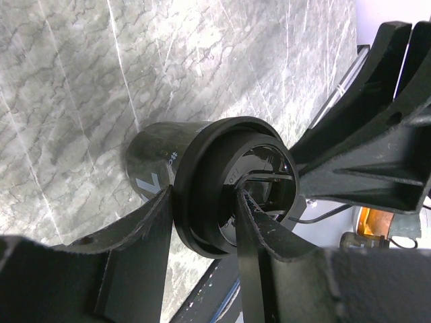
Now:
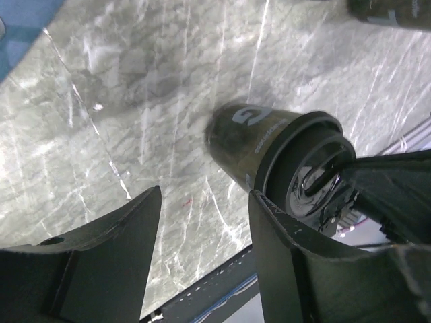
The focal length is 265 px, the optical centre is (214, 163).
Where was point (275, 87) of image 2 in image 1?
[164, 74]
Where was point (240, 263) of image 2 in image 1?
[210, 285]
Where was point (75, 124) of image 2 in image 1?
out of view
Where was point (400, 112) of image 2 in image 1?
[327, 61]
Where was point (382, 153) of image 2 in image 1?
[325, 108]
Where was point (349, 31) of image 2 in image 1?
out of view
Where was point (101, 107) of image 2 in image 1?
out of view
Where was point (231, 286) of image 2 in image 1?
[210, 312]
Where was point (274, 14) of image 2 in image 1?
out of view
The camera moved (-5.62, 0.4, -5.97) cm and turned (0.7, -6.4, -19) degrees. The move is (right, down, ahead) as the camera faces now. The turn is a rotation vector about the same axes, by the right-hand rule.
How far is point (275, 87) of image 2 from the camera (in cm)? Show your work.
Same point in image 1: (164, 74)
Lens distortion: small
Corrected for the turn = (164, 74) rotated by (-0.7, 6.4, 19) degrees = (224, 72)
Disparity in x = 224 - 275 = -51 px
Pixels from centre = 224 - 214 = 10 px
Depth = (focal length * move right - pixels from centre * move ahead) / disparity = (265 * (-5.62) - 10 * (-5.97)) / (-51) = (-1489.3 - (-59.7)) / (-51) = -1429.6 / (-51) = 28.0 cm
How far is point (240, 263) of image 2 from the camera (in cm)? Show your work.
Same point in image 1: (210, 285)
Lens distortion: small
Corrected for the turn = (210, 285) rotated by (-0.7, 6.4, 19) degrees = (199, 285)
Disparity in x = 199 - 240 = -41 px
Pixels from centre = 199 - 214 = -15 px
Depth = (focal length * move right - pixels from centre * move ahead) / disparity = (265 * (-5.62) - (-15) * (-5.97)) / (-41) = (-1489.3 - 89.55) / (-41) = -1578.85 / (-41) = 38.5 cm
